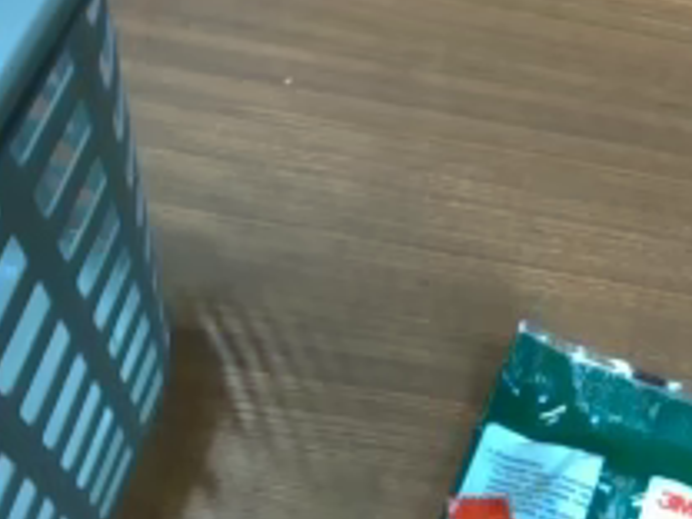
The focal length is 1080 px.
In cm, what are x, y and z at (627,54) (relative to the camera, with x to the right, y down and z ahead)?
(13.9, -10.1, 52.6)

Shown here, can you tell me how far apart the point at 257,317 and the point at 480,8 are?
0.194 m

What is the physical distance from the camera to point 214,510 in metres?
0.434

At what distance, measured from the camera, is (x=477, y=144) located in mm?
505

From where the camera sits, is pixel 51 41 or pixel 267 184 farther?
pixel 267 184

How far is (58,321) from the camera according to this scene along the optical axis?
29.0 cm

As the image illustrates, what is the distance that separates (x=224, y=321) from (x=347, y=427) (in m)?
0.071

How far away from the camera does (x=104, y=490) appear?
37.8 centimetres

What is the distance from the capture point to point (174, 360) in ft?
1.525

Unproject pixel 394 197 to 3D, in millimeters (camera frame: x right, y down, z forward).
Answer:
(23, -27, 495)

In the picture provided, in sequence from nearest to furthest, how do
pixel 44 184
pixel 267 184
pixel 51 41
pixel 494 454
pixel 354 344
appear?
pixel 51 41, pixel 44 184, pixel 494 454, pixel 354 344, pixel 267 184

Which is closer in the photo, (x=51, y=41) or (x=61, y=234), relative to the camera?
(x=51, y=41)

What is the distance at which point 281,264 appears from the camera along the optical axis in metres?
0.482

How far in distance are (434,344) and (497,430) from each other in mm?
49

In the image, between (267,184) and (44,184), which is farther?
(267,184)

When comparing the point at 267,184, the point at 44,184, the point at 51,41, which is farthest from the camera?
the point at 267,184

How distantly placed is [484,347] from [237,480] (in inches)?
4.53

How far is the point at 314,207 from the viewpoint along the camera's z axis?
49.5 centimetres

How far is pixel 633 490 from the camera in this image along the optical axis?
411mm

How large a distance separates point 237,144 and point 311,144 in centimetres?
3.3

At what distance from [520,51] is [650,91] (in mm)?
66

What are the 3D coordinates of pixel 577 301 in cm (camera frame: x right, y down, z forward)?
(10.2, 1.8, 46.7)

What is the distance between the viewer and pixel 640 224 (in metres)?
0.482
